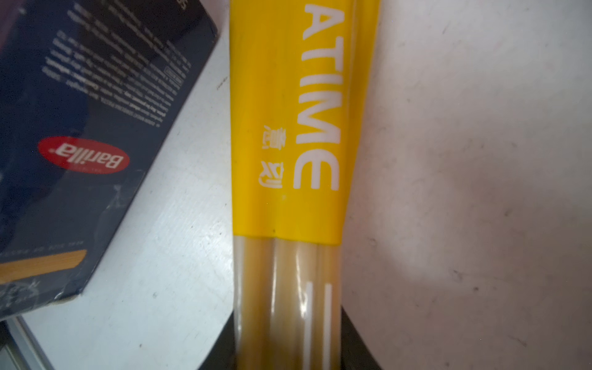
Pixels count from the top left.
Q: Guess how far the spot at pixel (101, 348) is from the lens. (Unit: inches) A rough figure will do.
A: 5
Q: Guess how far the spot at pixel (441, 303) is from the lens. (Unit: inches) A rough figure will do.
A: 4
Q: Guess how far the spot at pixel (507, 179) is from the lens. (Unit: inches) A rough figure will do.
A: 4
Q: Guess how far the spot at pixel (478, 116) is from the lens. (Unit: inches) A rough figure will do.
A: 4
